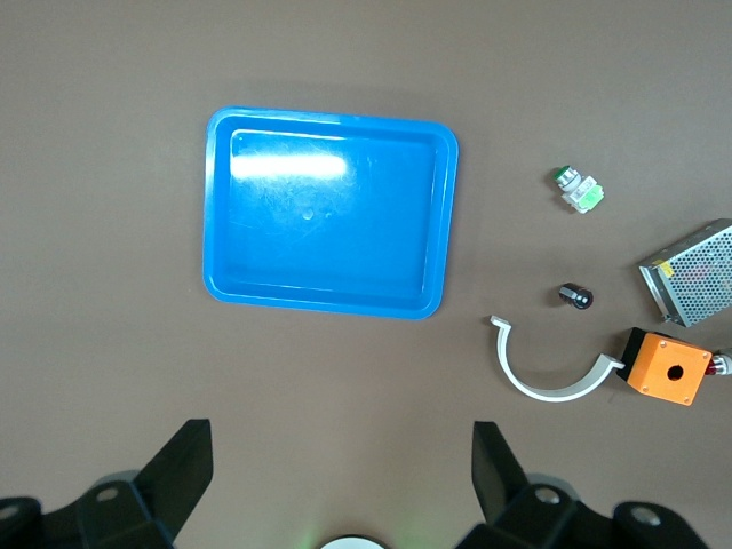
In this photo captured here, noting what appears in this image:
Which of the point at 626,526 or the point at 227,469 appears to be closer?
the point at 626,526

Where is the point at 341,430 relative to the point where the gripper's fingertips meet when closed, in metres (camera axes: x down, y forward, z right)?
(0.169, 0.514, -0.033)

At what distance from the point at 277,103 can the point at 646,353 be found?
23.81 inches

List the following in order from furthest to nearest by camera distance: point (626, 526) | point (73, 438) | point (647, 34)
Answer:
1. point (73, 438)
2. point (647, 34)
3. point (626, 526)

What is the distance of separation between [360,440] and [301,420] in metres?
0.097

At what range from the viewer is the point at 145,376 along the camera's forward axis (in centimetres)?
67.4

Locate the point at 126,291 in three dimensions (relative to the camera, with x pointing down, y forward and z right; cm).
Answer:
(1.7, 65.2, -36.0)

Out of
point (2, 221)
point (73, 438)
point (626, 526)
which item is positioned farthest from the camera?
point (73, 438)

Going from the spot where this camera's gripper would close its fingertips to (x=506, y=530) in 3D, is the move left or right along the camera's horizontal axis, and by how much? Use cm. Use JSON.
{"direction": "right", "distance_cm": 3.7}

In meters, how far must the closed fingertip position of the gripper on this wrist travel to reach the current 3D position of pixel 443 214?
0.470

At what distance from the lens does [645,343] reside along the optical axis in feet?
1.972

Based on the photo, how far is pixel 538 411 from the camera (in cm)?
66.3

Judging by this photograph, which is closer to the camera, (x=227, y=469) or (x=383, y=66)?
(x=383, y=66)

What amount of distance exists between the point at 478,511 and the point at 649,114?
0.630 m

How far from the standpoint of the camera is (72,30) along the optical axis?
0.594 metres

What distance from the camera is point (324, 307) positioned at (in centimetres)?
61.9

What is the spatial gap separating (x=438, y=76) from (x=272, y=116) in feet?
0.743

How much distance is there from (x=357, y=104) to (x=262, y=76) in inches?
5.28

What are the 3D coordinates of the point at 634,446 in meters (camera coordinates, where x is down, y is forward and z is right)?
(0.254, 0.667, 0.402)

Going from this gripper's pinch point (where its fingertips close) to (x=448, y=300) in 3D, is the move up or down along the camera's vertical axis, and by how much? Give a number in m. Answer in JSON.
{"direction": "up", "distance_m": 0.032}

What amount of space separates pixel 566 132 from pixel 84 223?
0.692 meters

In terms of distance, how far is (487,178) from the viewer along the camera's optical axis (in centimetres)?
61.0

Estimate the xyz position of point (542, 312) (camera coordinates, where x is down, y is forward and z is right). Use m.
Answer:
(0.048, 0.639, 0.250)

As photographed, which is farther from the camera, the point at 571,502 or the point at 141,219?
the point at 141,219

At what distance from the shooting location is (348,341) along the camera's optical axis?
2.147 feet

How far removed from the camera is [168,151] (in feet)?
2.024

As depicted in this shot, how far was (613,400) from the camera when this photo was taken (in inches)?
25.86
